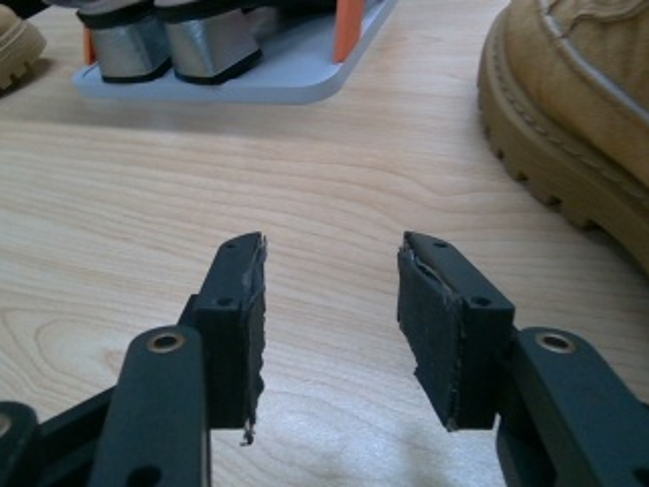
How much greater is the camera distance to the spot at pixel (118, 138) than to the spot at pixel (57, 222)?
5.4 centimeters
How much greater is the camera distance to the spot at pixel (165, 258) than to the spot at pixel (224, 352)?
13.3 centimeters
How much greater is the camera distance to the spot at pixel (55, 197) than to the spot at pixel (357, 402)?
11.2 centimeters
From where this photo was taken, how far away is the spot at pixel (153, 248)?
21.2 centimeters
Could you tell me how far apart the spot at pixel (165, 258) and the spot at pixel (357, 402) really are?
11.5 centimeters
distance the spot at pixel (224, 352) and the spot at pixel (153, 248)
15.6 centimeters
